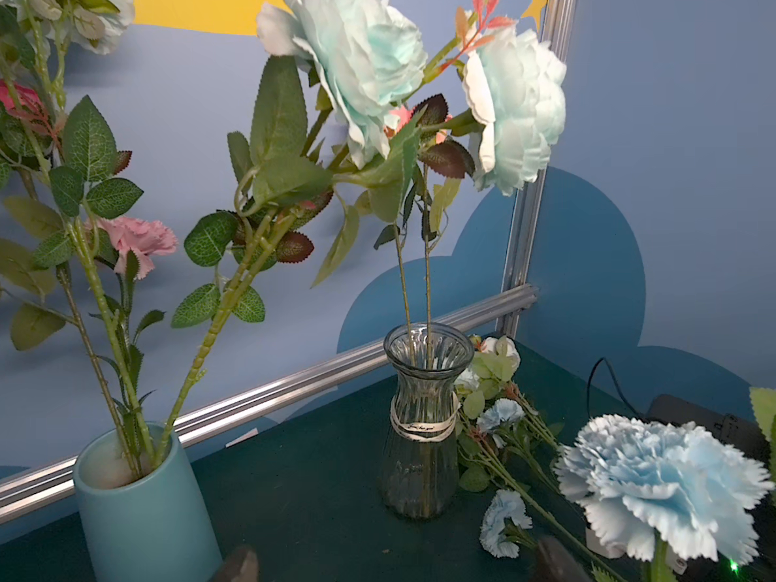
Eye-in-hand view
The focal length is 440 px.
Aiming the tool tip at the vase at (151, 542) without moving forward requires 16.9 cm left and 19.4 cm down.
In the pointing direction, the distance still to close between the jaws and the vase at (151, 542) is 13.7 cm.
